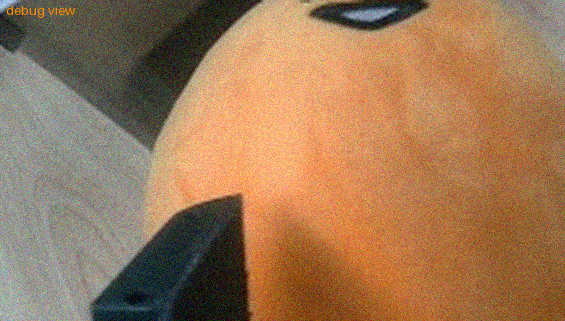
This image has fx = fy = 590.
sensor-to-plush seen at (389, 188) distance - 130 mm
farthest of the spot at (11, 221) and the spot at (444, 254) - the spot at (11, 221)
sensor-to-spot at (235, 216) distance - 98 mm
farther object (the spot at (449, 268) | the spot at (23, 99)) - the spot at (23, 99)
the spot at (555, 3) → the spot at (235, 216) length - 209 mm
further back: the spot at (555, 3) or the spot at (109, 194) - the spot at (109, 194)
